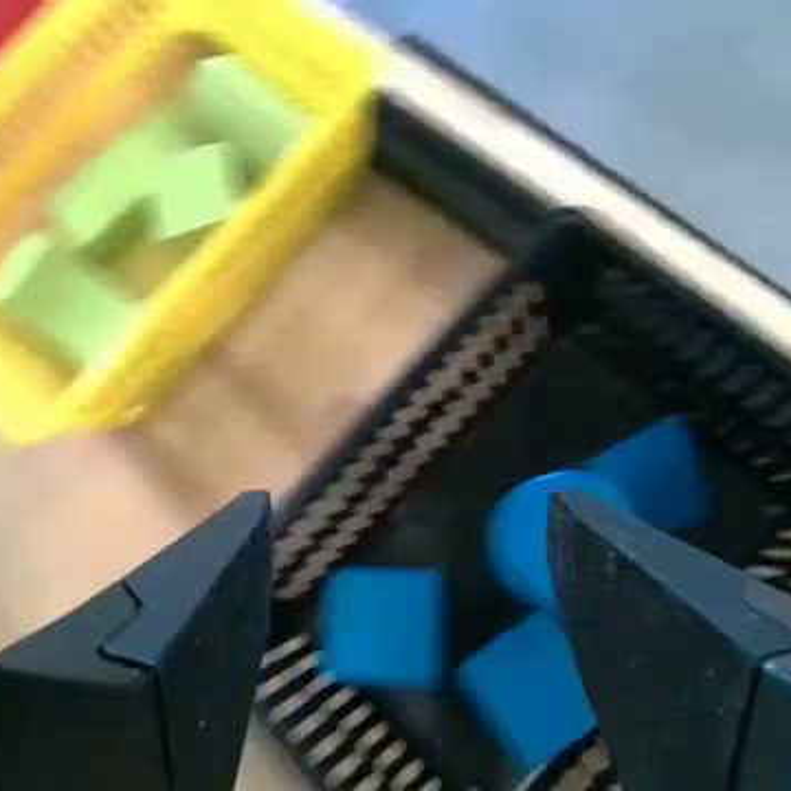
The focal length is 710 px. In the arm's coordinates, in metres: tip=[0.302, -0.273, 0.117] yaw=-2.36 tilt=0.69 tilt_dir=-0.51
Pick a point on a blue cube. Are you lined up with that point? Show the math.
Blue cube: pixel (519, 680)
Spot straight below the gripper: (464, 569)
Offset right in the image: about 0.015 m
Offset up in the image: about -0.029 m
Image right, in the arm's axes = (cos(yaw), sin(yaw)) = (cos(-2.36), sin(-2.36)) = (-0.710, -0.704)
Image up, in the arm's axes = (-sin(yaw), cos(yaw)) = (0.704, -0.710)
Move = offset right * image right + offset up * image up = 0.015 * (-0.710, -0.704) + (-0.029) * (0.704, -0.710) = (-0.031, 0.010) m
Target = tip + move = (0.302, -0.273) + (-0.031, 0.010) = (0.271, -0.263) m
Length of the move = sqrt((-0.031)^2 + 0.010^2) = 0.033 m
Lined up (within 0.02 m)? 0.033 >= 0.02, so no
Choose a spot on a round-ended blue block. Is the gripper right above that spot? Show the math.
Round-ended blue block: pixel (383, 618)
Spot straight below the gripper: (464, 569)
Offset right in the image: about -0.020 m
Offset up in the image: about -0.015 m
Image right, in the arm's axes = (cos(yaw), sin(yaw)) = (cos(-2.36), sin(-2.36)) = (-0.710, -0.704)
Image up, in the arm's axes = (-sin(yaw), cos(yaw)) = (0.704, -0.710)
Move = offset right * image right + offset up * image up = -0.020 * (-0.710, -0.704) + (-0.015) * (0.704, -0.710) = (0.004, 0.025) m
Target = tip + move = (0.302, -0.273) + (0.004, 0.025) = (0.306, -0.248) m
Length of the move = sqrt(0.004^2 + 0.025^2) = 0.025 m
Lined up (within 0.02 m)? 0.025 >= 0.02, so no
